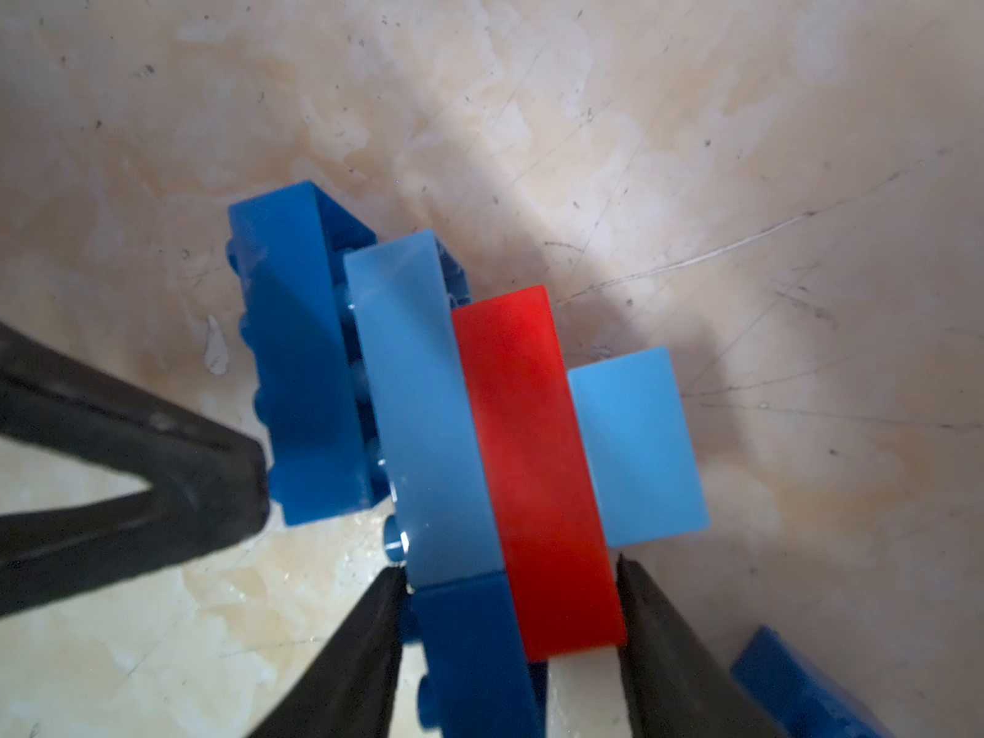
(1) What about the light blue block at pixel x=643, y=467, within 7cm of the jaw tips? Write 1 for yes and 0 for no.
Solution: 1
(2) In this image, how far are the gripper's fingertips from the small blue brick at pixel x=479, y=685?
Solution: 21mm
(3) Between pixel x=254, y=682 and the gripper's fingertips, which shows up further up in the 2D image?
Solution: the gripper's fingertips
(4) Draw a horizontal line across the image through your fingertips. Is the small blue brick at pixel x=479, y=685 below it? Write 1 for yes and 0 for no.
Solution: 1
